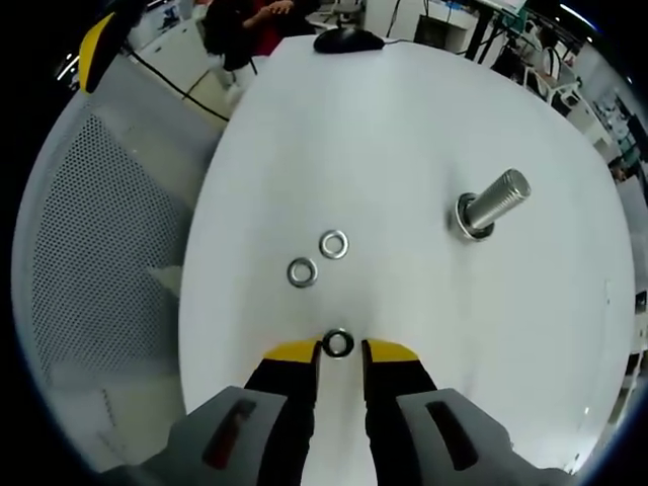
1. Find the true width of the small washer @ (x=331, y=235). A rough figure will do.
~2 centimeters
